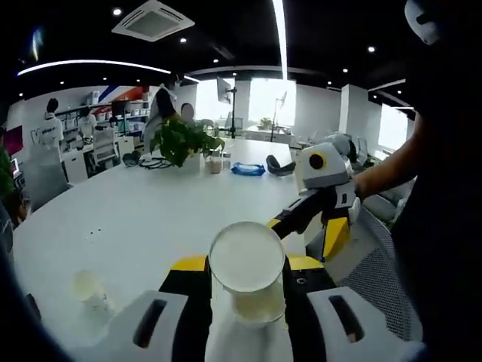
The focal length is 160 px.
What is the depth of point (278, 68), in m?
3.990
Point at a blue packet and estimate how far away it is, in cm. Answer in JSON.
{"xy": [239, 169], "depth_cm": 84.7}
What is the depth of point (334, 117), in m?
4.655
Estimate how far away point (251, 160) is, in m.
1.118
